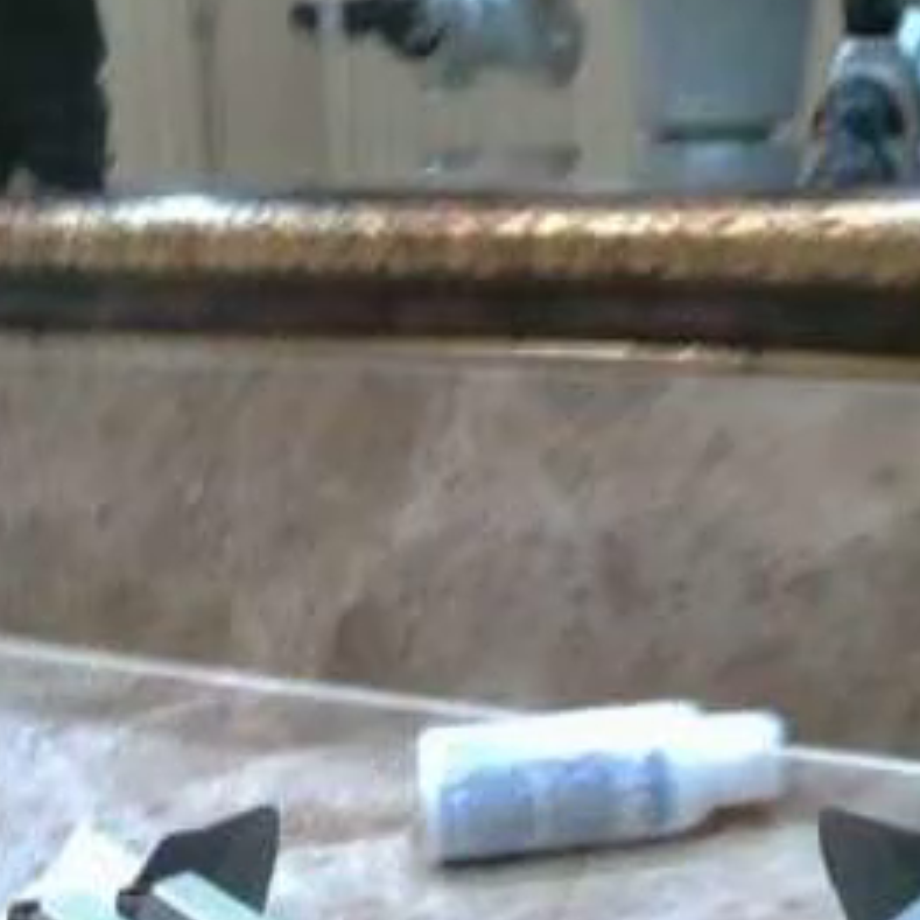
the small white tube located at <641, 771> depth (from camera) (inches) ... 17
